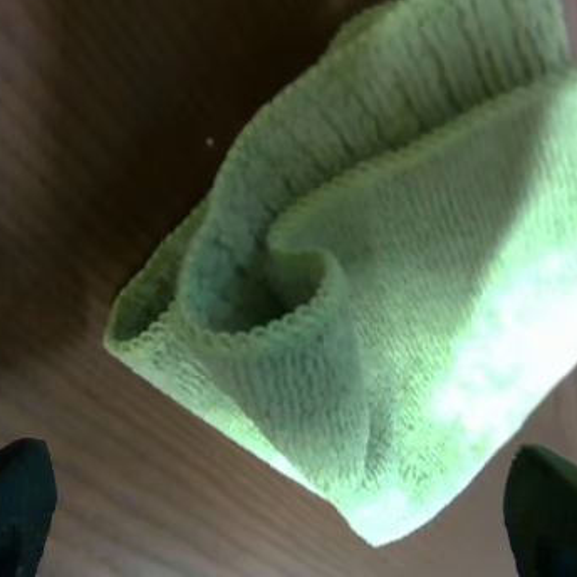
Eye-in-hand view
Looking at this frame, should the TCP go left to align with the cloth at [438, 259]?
no
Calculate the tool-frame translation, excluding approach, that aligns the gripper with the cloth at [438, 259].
right by 39 millimeters; up by 20 millimeters
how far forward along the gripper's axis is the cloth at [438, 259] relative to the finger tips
around 45 millimeters
